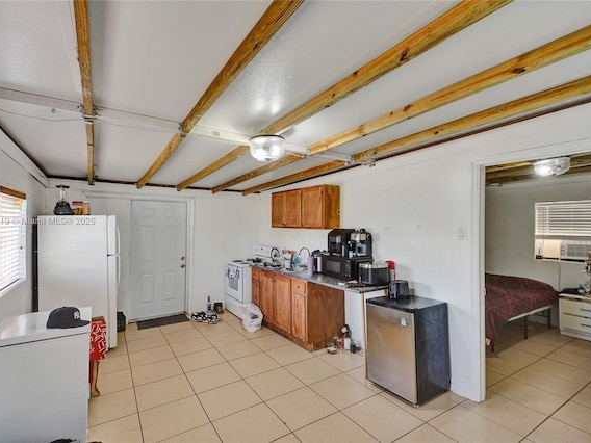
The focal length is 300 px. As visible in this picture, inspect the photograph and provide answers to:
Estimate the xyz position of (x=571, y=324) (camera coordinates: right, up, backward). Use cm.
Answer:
(397, -149, -430)

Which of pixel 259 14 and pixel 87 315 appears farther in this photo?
pixel 87 315

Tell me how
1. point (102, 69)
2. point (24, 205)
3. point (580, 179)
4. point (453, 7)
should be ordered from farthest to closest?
1. point (580, 179)
2. point (24, 205)
3. point (102, 69)
4. point (453, 7)

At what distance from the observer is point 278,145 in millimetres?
2302

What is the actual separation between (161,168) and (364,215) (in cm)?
273

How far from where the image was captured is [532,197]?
199 inches

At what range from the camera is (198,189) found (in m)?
5.54

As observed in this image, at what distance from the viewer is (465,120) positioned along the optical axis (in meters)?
2.31

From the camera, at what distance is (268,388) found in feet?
9.73

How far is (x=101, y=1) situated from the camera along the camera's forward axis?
1.12 m

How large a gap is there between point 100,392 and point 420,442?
114 inches

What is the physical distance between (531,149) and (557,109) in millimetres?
316

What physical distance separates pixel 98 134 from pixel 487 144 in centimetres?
344

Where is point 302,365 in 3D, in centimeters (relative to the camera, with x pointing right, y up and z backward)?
(8, -168, -347)

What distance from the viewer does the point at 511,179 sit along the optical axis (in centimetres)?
503

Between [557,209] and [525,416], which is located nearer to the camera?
[525,416]

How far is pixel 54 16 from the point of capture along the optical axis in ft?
3.90

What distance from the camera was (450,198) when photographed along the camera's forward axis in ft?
9.59

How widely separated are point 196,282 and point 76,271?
2138 millimetres

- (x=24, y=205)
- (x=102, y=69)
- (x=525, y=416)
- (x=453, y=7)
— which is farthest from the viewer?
(x=24, y=205)

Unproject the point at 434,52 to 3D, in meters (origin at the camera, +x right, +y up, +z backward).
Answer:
(0.69, 0.84, -1.48)

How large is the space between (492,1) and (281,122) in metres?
1.42
